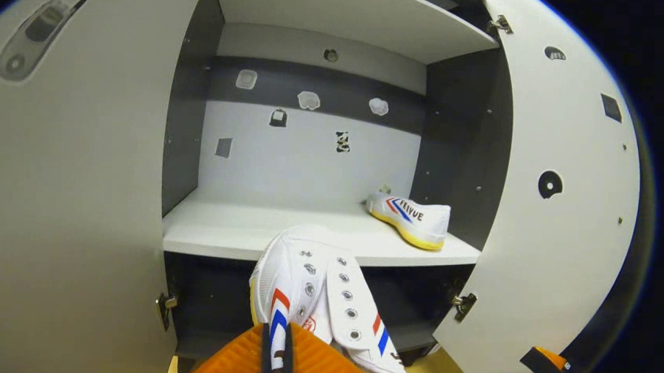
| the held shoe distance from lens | 14.8 centimetres |
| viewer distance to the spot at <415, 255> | 29.1 centimetres |
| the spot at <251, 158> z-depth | 47.3 centimetres |
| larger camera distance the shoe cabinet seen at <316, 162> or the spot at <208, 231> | the shoe cabinet seen at <316, 162> |
